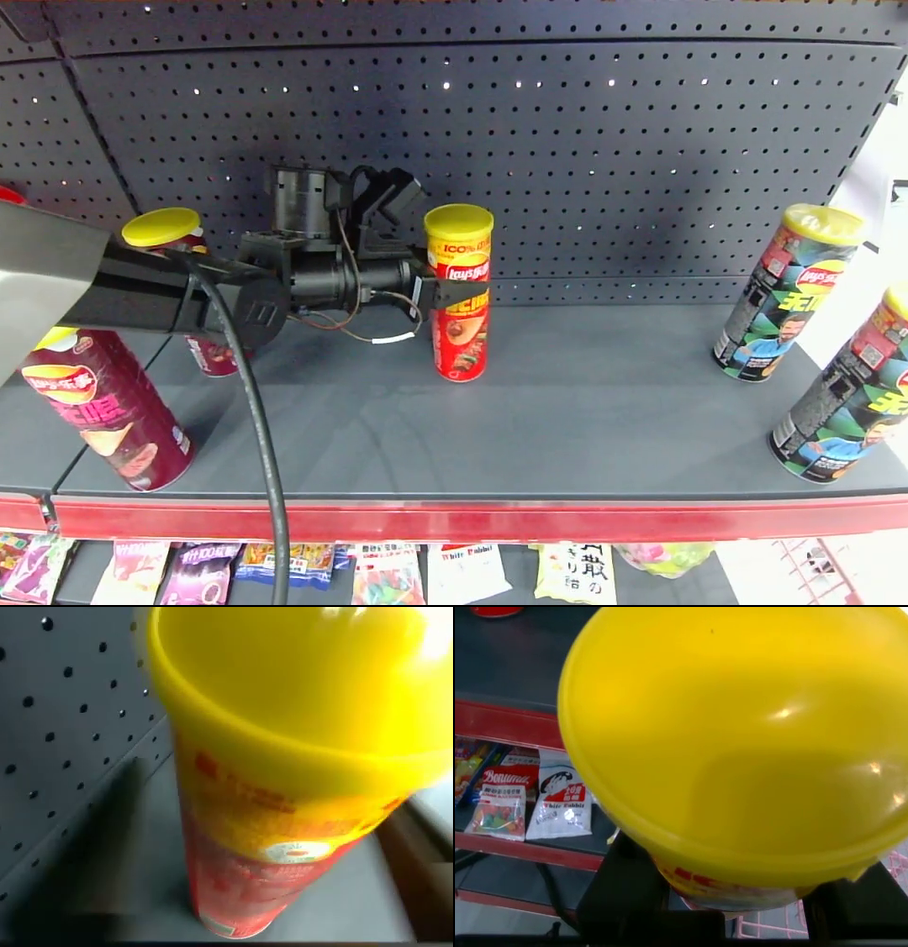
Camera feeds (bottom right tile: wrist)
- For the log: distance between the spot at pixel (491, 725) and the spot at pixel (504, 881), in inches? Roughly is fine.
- Approx. 35 in
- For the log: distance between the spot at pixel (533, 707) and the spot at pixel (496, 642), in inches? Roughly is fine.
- Approx. 6 in
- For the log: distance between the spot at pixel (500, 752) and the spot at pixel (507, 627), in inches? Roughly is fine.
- Approx. 18 in
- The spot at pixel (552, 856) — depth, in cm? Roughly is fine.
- Approx. 71 cm
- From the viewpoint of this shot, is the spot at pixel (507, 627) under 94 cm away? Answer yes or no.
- Yes
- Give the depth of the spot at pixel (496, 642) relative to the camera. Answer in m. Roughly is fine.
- Approx. 0.41 m
